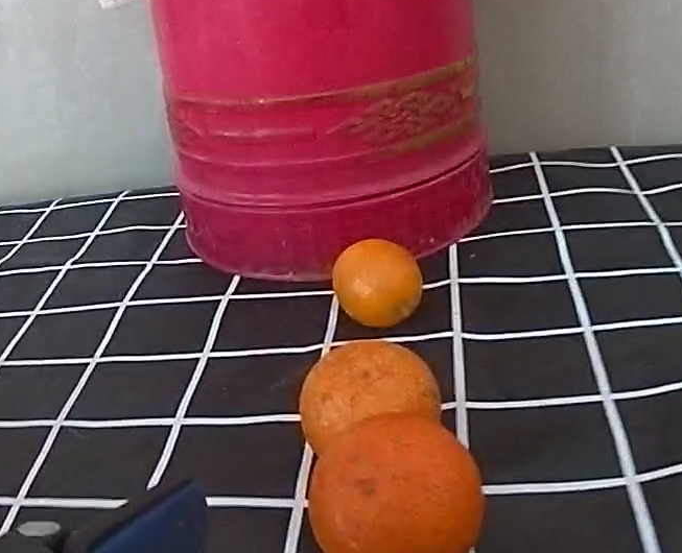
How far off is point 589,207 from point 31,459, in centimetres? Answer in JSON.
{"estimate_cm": 25.9}
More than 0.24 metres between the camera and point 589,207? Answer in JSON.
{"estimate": true}
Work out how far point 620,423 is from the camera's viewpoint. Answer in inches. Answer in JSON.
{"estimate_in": 8.4}
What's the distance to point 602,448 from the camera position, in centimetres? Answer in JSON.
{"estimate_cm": 20.7}
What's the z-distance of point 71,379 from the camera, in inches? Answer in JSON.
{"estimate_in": 10.9}
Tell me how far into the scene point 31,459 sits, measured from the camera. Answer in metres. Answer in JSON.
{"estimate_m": 0.238}
